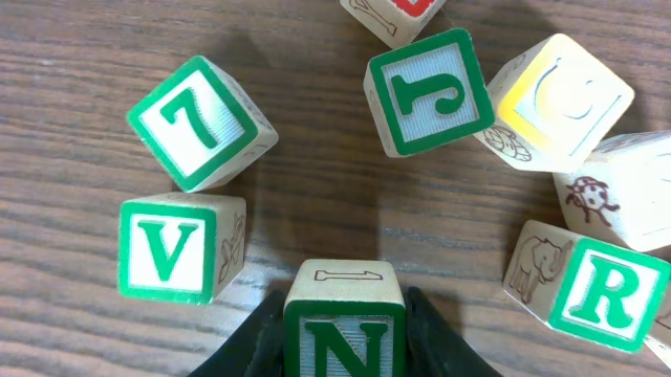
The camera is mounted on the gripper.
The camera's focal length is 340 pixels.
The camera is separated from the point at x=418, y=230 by 13.1 cm.
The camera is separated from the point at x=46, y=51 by 12.8 cm.
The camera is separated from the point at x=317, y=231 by 13.2 cm.
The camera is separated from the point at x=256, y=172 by 13.0 cm.
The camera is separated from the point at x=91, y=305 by 13.6 cm.
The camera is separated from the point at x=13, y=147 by 13.1 cm.
